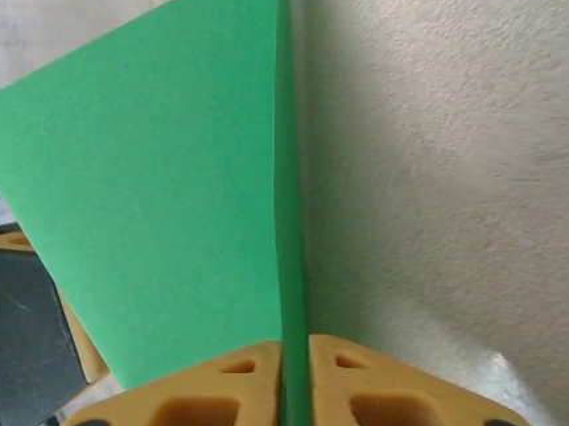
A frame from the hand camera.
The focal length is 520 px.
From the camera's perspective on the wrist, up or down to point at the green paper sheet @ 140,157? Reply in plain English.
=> As shown by the wrist cam, the gripper reaches the green paper sheet @ 140,157 in aim by moving up.
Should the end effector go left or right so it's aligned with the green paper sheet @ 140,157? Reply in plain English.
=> With respect to the fingers, the green paper sheet @ 140,157 is located on the left.
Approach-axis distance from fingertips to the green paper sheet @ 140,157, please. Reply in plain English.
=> Along the gripper's pointing direction, the green paper sheet @ 140,157 lies ahead of the fingertips by 0.031 m.
